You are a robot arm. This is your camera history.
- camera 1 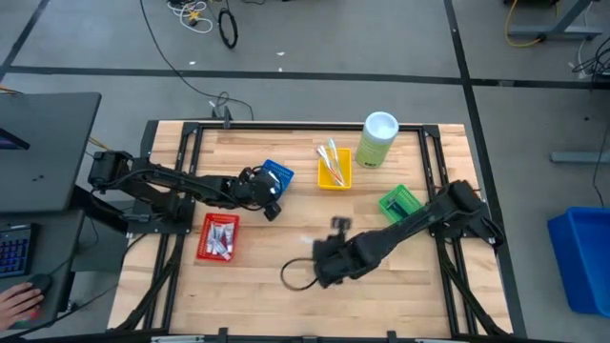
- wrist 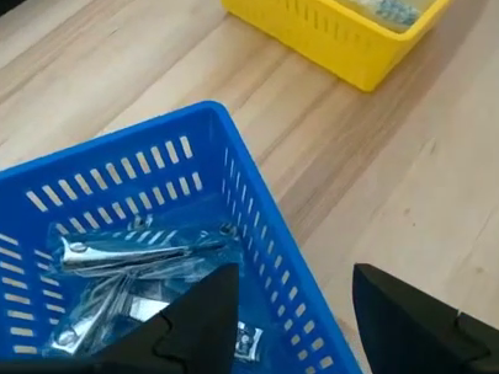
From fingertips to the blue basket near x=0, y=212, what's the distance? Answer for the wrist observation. Approx. 131 mm.
